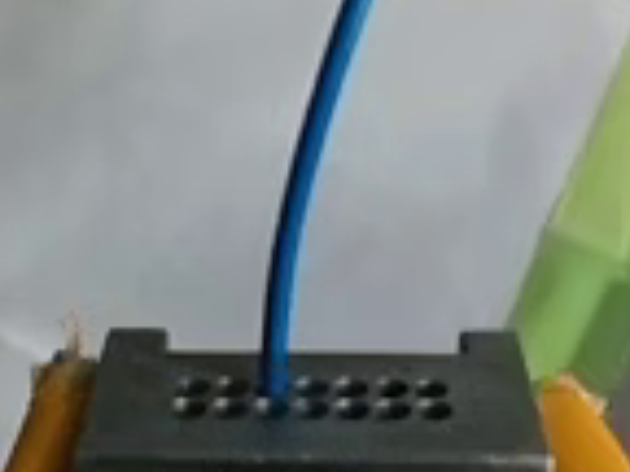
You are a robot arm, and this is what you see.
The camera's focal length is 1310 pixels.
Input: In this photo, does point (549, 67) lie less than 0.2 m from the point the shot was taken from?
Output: no
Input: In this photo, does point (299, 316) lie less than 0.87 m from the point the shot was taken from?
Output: yes
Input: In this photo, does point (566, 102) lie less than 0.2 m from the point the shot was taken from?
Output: no
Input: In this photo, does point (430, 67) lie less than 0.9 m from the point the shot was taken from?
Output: yes
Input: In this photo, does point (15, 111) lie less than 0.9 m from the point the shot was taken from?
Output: yes
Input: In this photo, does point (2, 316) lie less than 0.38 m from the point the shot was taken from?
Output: no
